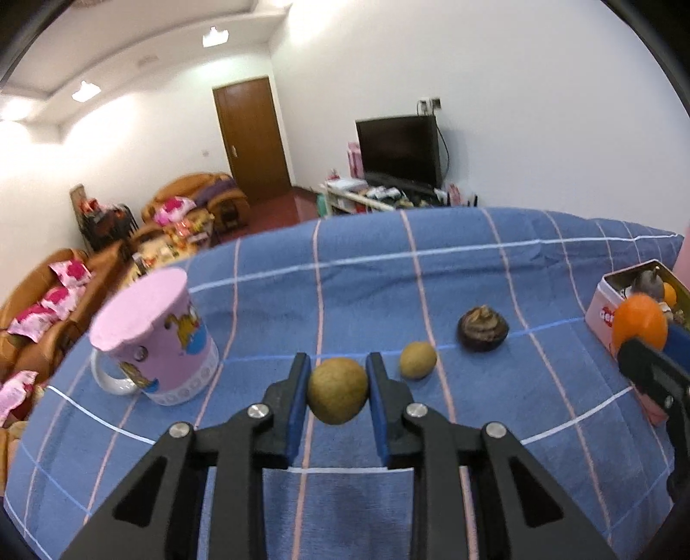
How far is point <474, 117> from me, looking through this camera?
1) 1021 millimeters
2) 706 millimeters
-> 1)
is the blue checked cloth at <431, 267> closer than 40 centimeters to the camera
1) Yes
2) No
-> 1)
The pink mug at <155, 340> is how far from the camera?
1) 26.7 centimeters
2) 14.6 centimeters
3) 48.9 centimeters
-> 2)
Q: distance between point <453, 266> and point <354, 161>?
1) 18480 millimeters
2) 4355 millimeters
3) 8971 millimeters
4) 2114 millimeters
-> 4)
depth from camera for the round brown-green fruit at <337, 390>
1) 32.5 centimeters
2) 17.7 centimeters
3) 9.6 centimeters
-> 3)
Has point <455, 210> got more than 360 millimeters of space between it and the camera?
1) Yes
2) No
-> 2)
